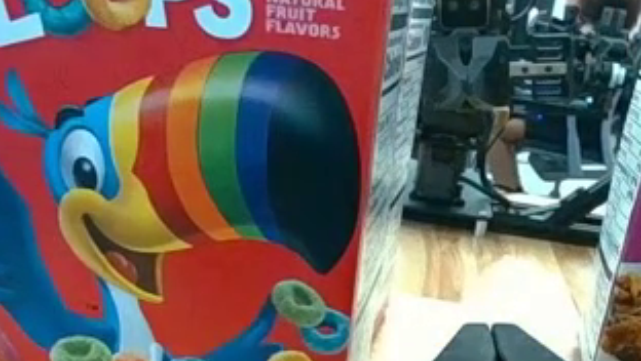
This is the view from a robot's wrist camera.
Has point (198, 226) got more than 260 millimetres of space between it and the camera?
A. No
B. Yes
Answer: A
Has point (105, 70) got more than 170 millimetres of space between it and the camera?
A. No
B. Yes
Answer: A
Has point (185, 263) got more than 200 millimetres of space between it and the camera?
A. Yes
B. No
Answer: B
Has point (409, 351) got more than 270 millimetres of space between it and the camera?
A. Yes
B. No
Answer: B
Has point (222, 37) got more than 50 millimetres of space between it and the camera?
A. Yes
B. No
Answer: A
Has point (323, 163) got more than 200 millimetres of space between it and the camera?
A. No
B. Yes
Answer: A
